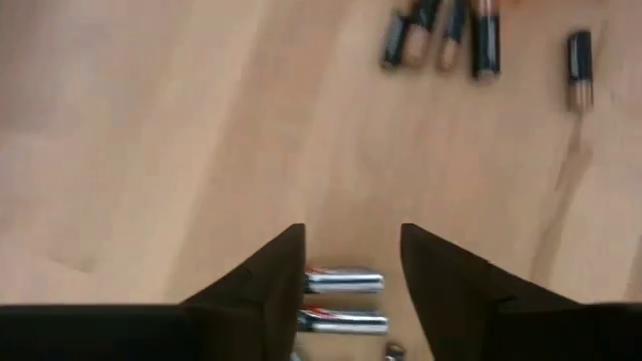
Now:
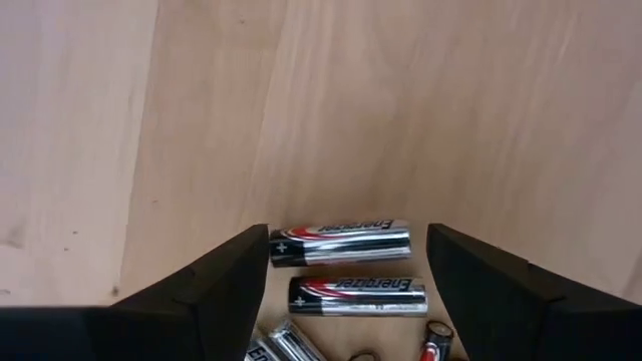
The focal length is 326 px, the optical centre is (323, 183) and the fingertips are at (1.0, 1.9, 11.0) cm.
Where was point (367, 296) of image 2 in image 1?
[347, 319]
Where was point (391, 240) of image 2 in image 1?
[365, 279]
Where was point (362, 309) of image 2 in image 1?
[344, 327]
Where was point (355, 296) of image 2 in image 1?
[340, 318]
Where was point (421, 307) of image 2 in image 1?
[383, 327]
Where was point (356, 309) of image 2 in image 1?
[340, 327]
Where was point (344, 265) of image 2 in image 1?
[333, 297]
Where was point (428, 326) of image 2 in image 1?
[388, 345]
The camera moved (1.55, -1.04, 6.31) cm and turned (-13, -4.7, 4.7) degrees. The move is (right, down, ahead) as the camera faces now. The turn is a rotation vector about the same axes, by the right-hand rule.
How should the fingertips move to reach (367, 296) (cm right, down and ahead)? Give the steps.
In image 1: (347, 319)
Lens distortion: small
Corrected for the turn = (347, 319) rotated by (13, 4.7, -4.7) degrees = (379, 236)
Disparity in y = 236 - 296 = -60 px
Pixels from centre = 236 - 183 = 53 px
Depth = (focal length × move down - pixels from centre × move ahead) / disparity = (326 × (-1.04) - 53 × 6.31) / (-60) = (-339.04 - 334.43) / (-60) = -673.47 / (-60) = 11.2 cm
Right of the camera = (x - centre x) × depth / focal length = (367 - 323) × 11.2 / 326 = 1.5 cm
Down from the camera = (y - centre y) × depth / focal length = (296 - 183) × 11.2 / 326 = 3.9 cm
Offset = (right, down, depth) - fingertips = (1.5, 3.9, 11.2) - (1.0, 1.9, 11.0) = (0.5, 2.0, 0.2) cm
Between the fingers? no
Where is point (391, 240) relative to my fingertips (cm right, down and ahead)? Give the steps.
In image 1: (365, 279)
Lens distortion: small
Corrected for the turn = (365, 279) rotated by (13, 4.7, -4.7) degrees = (395, 199)
Disparity in y = 199 - 240 = -41 px
Pixels from centre = 199 - 183 = 16 px
Depth = (focal length × move down - pixels from centre × move ahead) / disparity = (326 × (-1.04) - 16 × 6.31) / (-41) = (-339.04 - 100.96) / (-41) = -440 / (-41) = 10.7 cm
Right of the camera = (x - centre x) × depth / focal length = (391 - 323) × 10.7 / 326 = 2.2 cm
Down from the camera = (y - centre y) × depth / focal length = (240 - 183) × 10.7 / 326 = 1.9 cm
Offset = (right, down, depth) - fingertips = (2.2, 1.9, 10.7) - (1.0, 1.9, 11.0) = (1.2, 0.0, -0.3) cm
Between the fingers? yes
